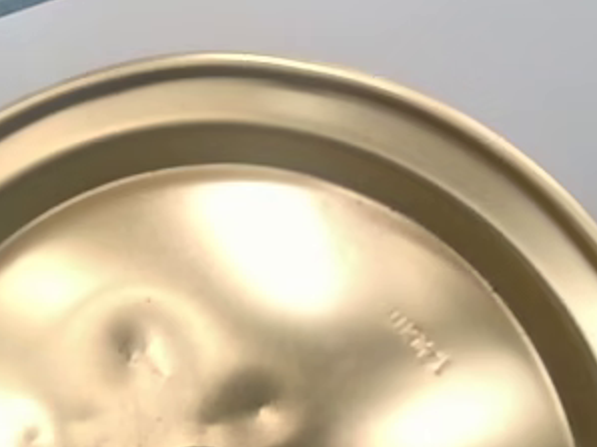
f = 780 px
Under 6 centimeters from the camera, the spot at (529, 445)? Nope
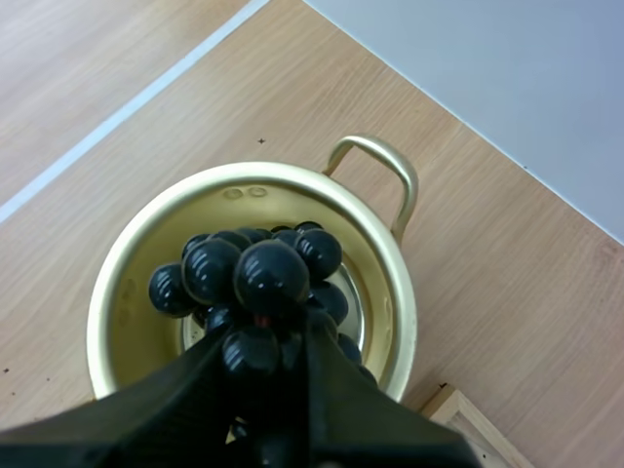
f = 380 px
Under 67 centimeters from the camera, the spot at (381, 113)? Yep
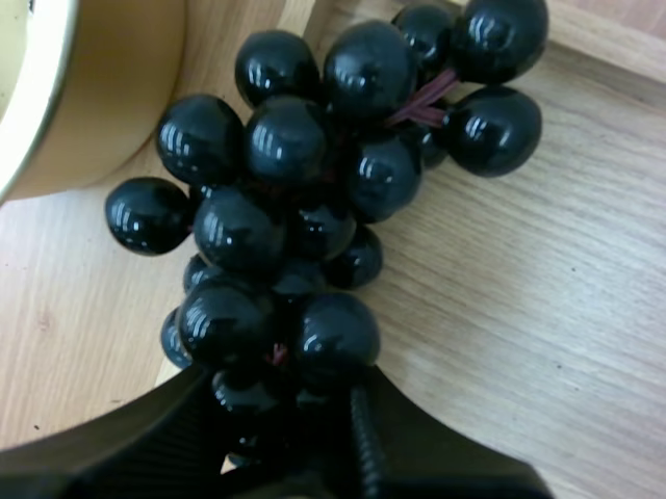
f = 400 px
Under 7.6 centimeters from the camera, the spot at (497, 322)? Nope
